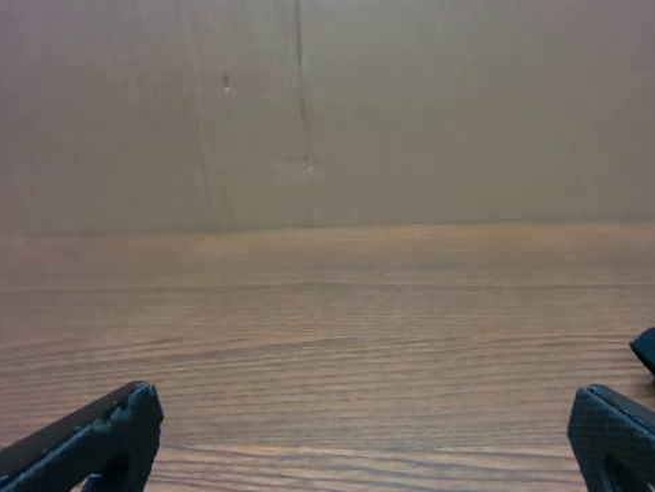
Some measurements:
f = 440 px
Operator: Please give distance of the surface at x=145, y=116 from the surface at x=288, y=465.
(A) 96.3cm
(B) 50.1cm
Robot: (B) 50.1cm
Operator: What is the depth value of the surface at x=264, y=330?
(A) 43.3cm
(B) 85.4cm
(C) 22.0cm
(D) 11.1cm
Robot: (A) 43.3cm
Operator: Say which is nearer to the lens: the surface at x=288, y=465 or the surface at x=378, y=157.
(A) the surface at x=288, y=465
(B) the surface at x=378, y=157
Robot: (A) the surface at x=288, y=465
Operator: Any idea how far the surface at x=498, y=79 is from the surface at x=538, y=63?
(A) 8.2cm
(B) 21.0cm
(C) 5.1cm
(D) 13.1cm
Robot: (C) 5.1cm
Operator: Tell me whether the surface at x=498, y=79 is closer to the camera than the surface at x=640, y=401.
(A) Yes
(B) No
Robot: (B) No
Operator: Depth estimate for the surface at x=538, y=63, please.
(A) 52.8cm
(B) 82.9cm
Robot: (A) 52.8cm
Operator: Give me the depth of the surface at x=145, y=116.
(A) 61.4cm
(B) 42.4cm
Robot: (A) 61.4cm
